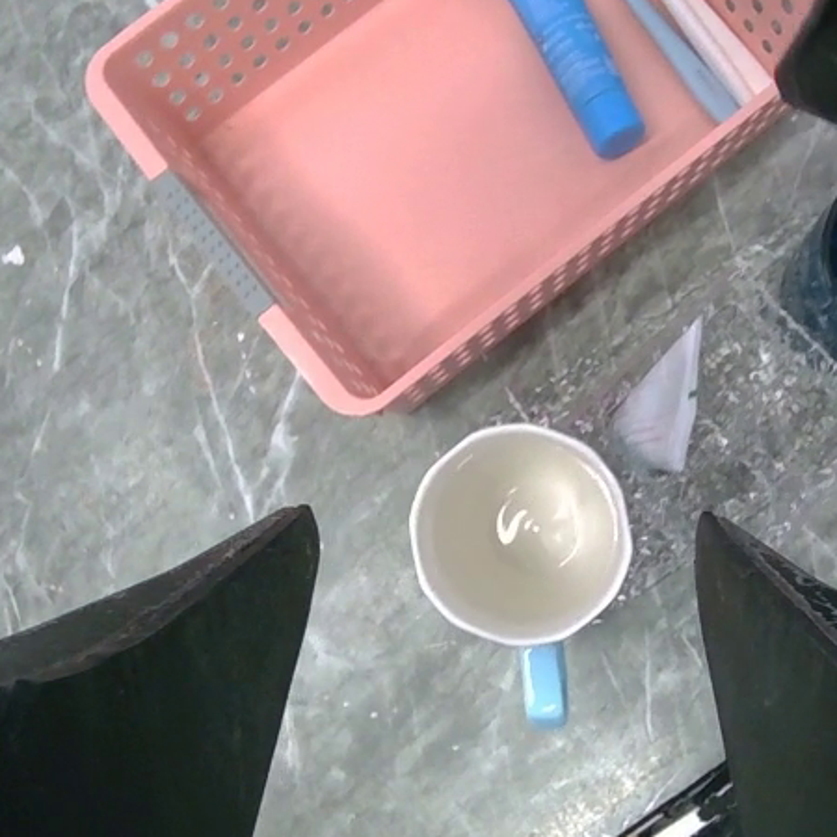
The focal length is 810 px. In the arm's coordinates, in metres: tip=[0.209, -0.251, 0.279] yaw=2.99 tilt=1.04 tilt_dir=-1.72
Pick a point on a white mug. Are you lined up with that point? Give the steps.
White mug: pixel (519, 532)
Going straight down, the gripper lands at: (523, 543)
Error right in the image: about -0.001 m
Error up in the image: about 0.005 m
Image right, in the arm's axes = (cos(yaw), sin(yaw)) = (cos(2.99), sin(2.99)) = (-0.989, 0.151)
Image up, in the arm's axes = (-sin(yaw), cos(yaw)) = (-0.151, -0.989)
Move = error right * image right + error up * image up = -0.001 * (-0.989, 0.151) + 0.005 * (-0.151, -0.989) = (0.000, -0.005) m
Target = tip + move = (0.209, -0.251) + (0.000, -0.005) = (0.209, -0.256) m
Length of the move = sqrt(0.000^2 + (-0.005)^2) = 0.005 m
Lined up (within 0.02 m)? 0.005 < 0.02, so yes
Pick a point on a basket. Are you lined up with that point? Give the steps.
Basket: pixel (393, 207)
Going straight down, the gripper lands at: (523, 543)
Error right in the image: about -0.073 m
Error up in the image: about 0.178 m
Image right, in the arm's axes = (cos(yaw), sin(yaw)) = (cos(2.99), sin(2.99)) = (-0.989, 0.151)
Image up, in the arm's axes = (-sin(yaw), cos(yaw)) = (-0.151, -0.989)
Move = error right * image right + error up * image up = -0.073 * (-0.989, 0.151) + 0.178 * (-0.151, -0.989) = (0.045, -0.187) m
Target = tip + move = (0.209, -0.251) + (0.045, -0.187) = (0.254, -0.438) m
Length of the move = sqrt(0.045^2 + (-0.187)^2) = 0.192 m
Lined up (within 0.02 m)? 0.192 >= 0.02, so no
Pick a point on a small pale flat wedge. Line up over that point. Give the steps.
Small pale flat wedge: pixel (663, 402)
Going straight down, the gripper lands at: (523, 543)
Error right in the image: about 0.049 m
Error up in the image: about 0.048 m
Image right, in the arm's axes = (cos(yaw), sin(yaw)) = (cos(2.99), sin(2.99)) = (-0.989, 0.151)
Image up, in the arm's axes = (-sin(yaw), cos(yaw)) = (-0.151, -0.989)
Move = error right * image right + error up * image up = 0.049 * (-0.989, 0.151) + 0.048 * (-0.151, -0.989) = (-0.056, -0.040) m
Target = tip + move = (0.209, -0.251) + (-0.056, -0.040) = (0.153, -0.291) m
Length of the move = sqrt((-0.056)^2 + (-0.040)^2) = 0.069 m
Already lined up (within 0.02 m)? 0.069 >= 0.02, so no
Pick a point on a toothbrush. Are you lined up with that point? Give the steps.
Toothbrush: pixel (681, 58)
Going straight down, the gripper lands at: (523, 543)
Error right in the image: about 0.081 m
Error up in the image: about 0.256 m
Image right, in the arm's axes = (cos(yaw), sin(yaw)) = (cos(2.99), sin(2.99)) = (-0.989, 0.151)
Image up, in the arm's axes = (-sin(yaw), cos(yaw)) = (-0.151, -0.989)
Move = error right * image right + error up * image up = 0.081 * (-0.989, 0.151) + 0.256 * (-0.151, -0.989) = (-0.119, -0.241) m
Target = tip + move = (0.209, -0.251) + (-0.119, -0.241) = (0.090, -0.492) m
Length of the move = sqrt((-0.119)^2 + (-0.241)^2) = 0.269 m
Lined up (within 0.02 m)? 0.269 >= 0.02, so no
